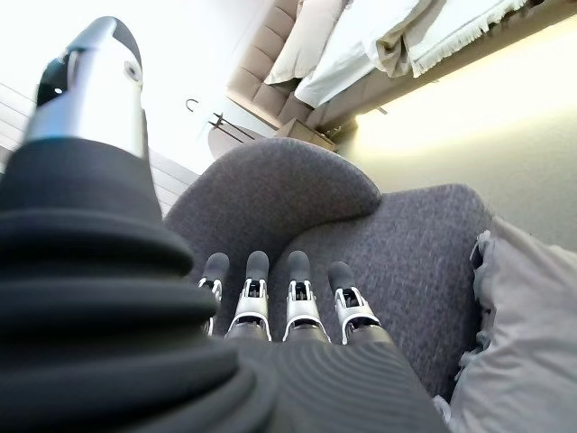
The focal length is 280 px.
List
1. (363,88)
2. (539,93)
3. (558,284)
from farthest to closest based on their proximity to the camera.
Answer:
(363,88)
(539,93)
(558,284)

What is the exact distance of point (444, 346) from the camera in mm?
451

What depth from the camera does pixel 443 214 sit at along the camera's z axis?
52.3cm

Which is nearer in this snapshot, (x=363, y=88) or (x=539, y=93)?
(x=539, y=93)

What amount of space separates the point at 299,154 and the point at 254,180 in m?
0.20

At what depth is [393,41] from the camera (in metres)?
1.13

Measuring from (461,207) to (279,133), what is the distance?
1614mm

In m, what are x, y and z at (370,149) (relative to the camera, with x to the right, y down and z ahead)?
(0.586, -0.286, 1.606)

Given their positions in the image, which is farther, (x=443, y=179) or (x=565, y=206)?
(x=443, y=179)

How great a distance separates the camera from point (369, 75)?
1510 mm

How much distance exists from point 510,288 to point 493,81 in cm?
99.2

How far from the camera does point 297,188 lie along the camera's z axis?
30.06 inches

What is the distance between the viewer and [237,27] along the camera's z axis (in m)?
2.03

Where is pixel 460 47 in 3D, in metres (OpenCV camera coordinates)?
(0.667, -0.526, 0.988)

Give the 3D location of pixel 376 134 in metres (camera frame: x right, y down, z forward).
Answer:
(0.626, -0.371, 1.620)

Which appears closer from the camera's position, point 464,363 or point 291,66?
point 464,363

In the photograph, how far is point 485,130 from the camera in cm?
101.3

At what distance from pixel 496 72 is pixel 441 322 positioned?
1031 millimetres

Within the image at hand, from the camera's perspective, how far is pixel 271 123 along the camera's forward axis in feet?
7.25

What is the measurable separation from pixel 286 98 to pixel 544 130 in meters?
1.61

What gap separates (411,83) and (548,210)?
2.400 ft

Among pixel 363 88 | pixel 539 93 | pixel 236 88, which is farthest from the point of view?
pixel 236 88

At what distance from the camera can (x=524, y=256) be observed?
0.43m
